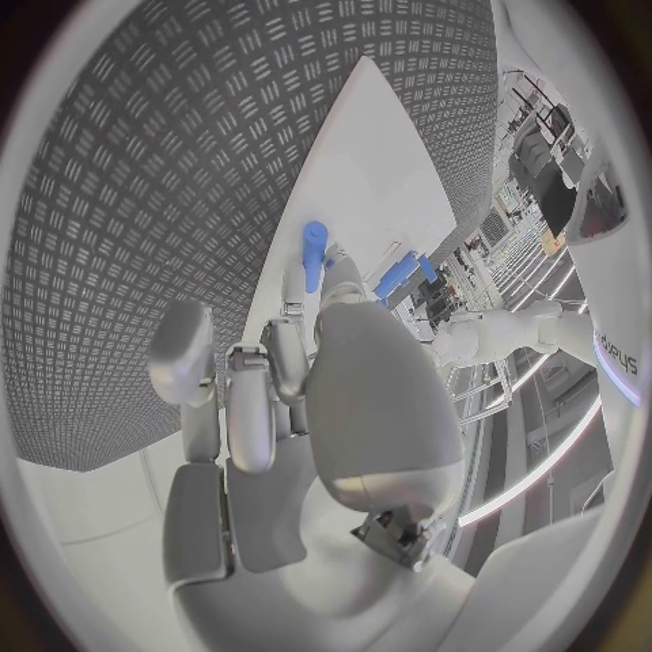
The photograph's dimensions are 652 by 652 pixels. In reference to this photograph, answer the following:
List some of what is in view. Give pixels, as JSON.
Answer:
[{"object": "board", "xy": [374, 163]}]

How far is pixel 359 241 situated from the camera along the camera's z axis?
13.7 cm
